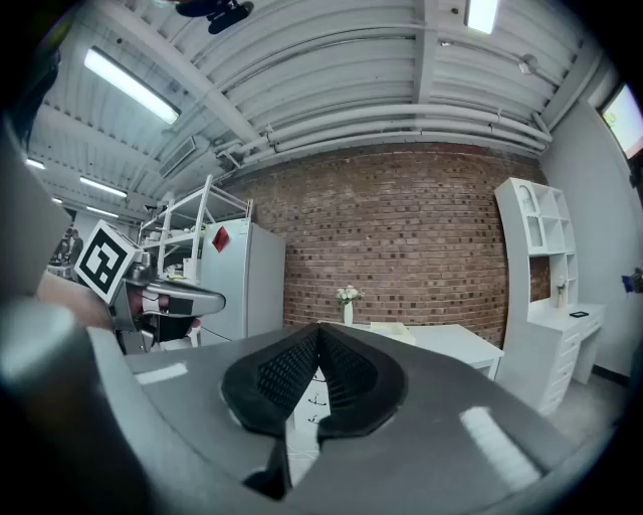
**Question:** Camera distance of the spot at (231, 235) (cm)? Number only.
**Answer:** 97

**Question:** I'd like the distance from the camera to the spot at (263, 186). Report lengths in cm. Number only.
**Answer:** 176

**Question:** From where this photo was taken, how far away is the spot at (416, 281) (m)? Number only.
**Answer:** 1.12

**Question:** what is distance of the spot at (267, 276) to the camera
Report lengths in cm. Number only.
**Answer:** 118

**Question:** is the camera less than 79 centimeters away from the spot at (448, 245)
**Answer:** no

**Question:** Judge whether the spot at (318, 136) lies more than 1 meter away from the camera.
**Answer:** yes

